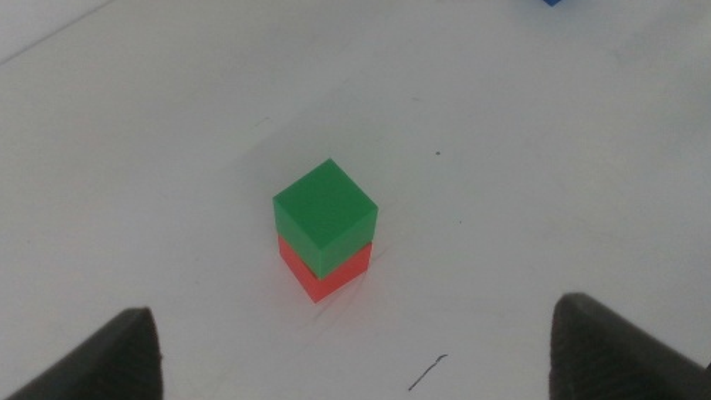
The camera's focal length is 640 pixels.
Question: How far does the green cube at pixel (327, 209) sit from the gripper fingertips? I need it in cm. Round it. Say it as you would aloud.
Answer: Thirty centimetres.

Question: Straight-line distance, gripper fingertips to the red cube at pixel (341, 275)? I need it in cm. Round it. Say it as you would aloud.
Answer: Thirty-six centimetres.

